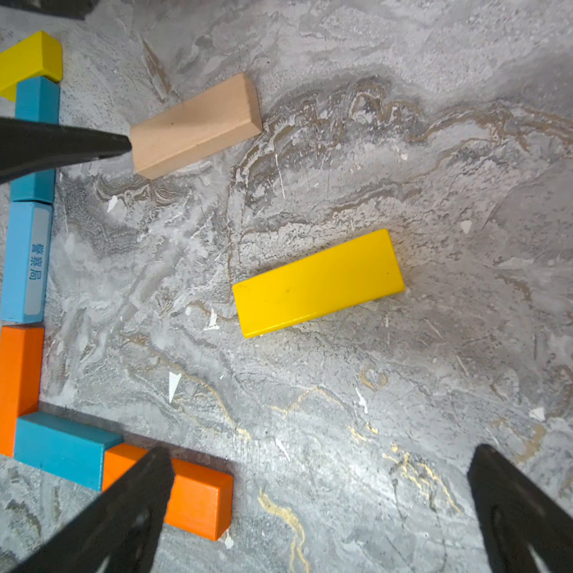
After going 300 millimetres forward, am I still short of the orange block located at (22,339)?
A: No
B: Yes
-> A
Is my end effector aligned on the yellow block located at (350,273) inside 9.3 millimetres?
A: No
B: Yes
-> A
How far ahead along the tool axis is the yellow block located at (350,273) from the TCP?
A: 375 millimetres
B: 178 millimetres
C: 84 millimetres
-> C
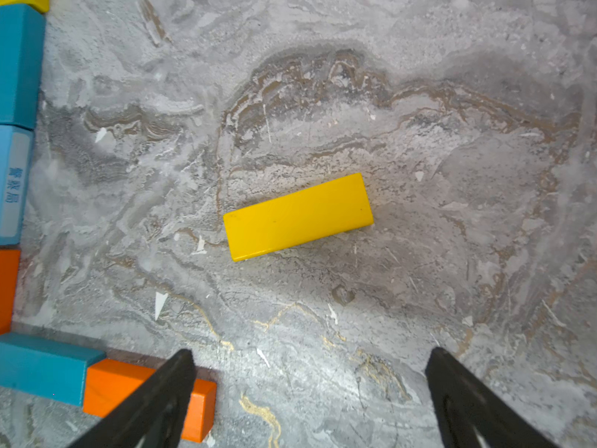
After going 23 millimetres forward, am I still short of the orange block located at (115,378)?
A: Yes
B: No
-> A
Is my end effector aligned on the yellow block located at (328,209) inside 50 millimetres?
A: Yes
B: No
-> A
How far ahead along the tool axis is the yellow block located at (328,209) from the TCP?
A: 118 millimetres
B: 77 millimetres
-> B
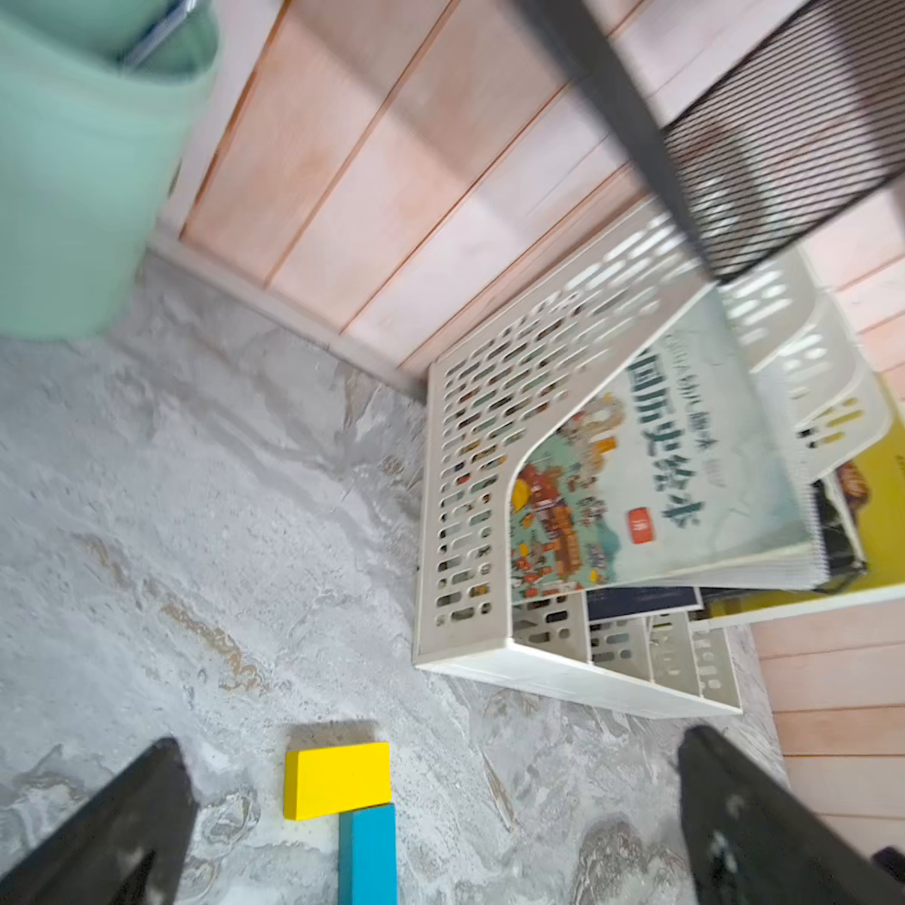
After going 210 millimetres forward, am I still short of the teal block located at (369,827)?
A: No
B: Yes
-> A
How far ahead along the tool axis is the yellow block located at (338,780) from the TCP?
A: 112 millimetres
B: 32 millimetres
C: 207 millimetres
D: 60 millimetres
-> A
